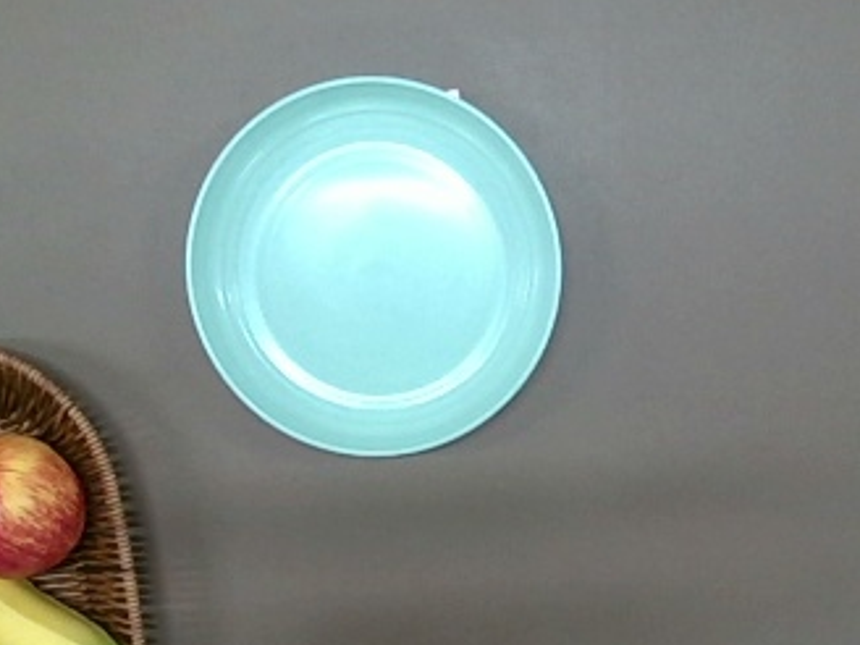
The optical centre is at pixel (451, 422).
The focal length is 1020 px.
Tell me the x, y and z of the red apple as seen from the camera, in millimetres, with x right, y up, z forward.
(-228, -42, 517)
